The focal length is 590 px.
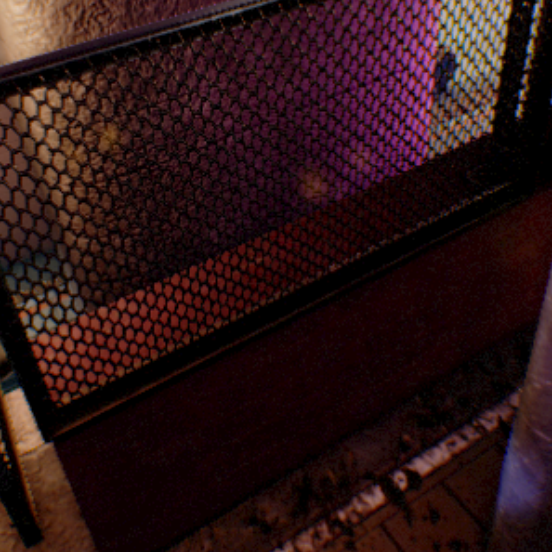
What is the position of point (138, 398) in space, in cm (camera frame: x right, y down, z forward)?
(-49, 40, 213)

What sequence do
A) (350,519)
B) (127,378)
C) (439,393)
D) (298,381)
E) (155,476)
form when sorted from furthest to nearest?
1. (439,393)
2. (350,519)
3. (298,381)
4. (155,476)
5. (127,378)

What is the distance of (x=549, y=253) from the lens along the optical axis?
328 cm

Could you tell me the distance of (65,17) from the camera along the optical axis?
2749 millimetres

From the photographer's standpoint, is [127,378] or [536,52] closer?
[127,378]

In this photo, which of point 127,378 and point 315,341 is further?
point 315,341

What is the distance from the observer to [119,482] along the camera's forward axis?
7.64 feet

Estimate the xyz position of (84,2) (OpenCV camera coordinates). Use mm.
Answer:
(-982, -1399, 2743)

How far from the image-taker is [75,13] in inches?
109

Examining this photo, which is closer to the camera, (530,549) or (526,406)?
(526,406)

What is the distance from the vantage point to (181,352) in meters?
2.09

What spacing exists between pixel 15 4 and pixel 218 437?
2.25 m

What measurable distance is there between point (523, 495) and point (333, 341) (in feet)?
2.61

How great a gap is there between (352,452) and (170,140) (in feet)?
6.40

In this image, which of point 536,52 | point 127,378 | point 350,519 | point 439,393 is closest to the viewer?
point 127,378

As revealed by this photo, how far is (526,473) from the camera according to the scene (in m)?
2.19

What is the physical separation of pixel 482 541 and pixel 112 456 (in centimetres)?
159

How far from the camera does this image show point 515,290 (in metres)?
3.29

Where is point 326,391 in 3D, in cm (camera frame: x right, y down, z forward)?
(19, 46, 279)

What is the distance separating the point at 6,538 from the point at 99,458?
866 mm

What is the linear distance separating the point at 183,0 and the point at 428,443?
8.42 ft

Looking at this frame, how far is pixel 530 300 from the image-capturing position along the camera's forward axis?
3.45 metres

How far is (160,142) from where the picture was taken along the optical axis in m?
3.49
